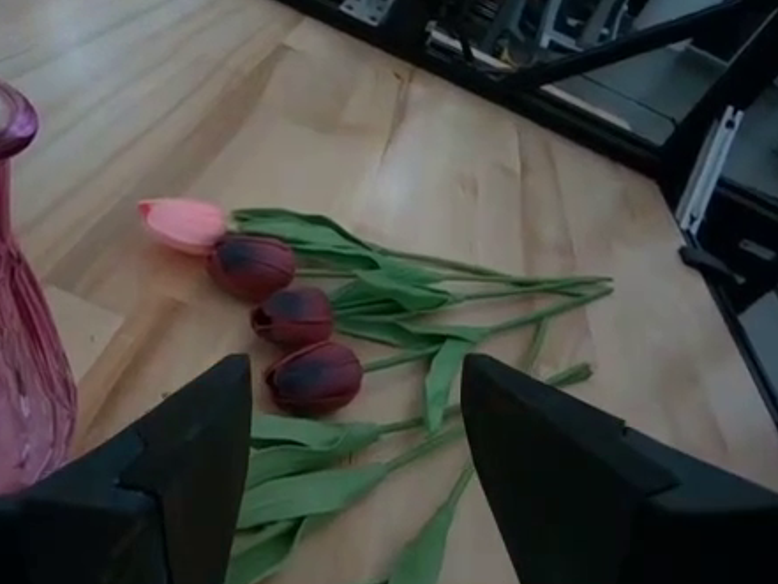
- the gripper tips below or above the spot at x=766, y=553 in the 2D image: above
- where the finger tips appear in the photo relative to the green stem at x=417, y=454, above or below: above
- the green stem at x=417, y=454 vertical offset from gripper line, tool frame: 0.121 metres down
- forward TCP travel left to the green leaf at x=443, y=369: 0.199 metres
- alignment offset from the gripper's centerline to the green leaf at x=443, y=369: 0.067 metres right, then 0.105 metres down
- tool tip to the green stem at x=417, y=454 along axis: 0.141 metres
